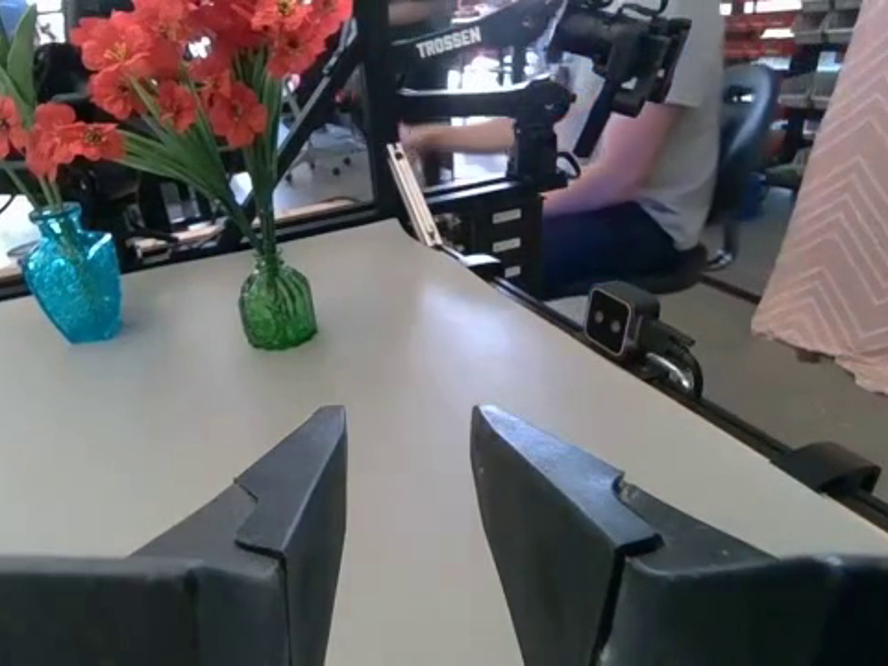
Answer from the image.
breadth of the green vase near (274, 304)	63 mm.
the blue vase near (69, 265) max extent	127 mm.
camera depth of the green vase near (274, 304)	514 mm.
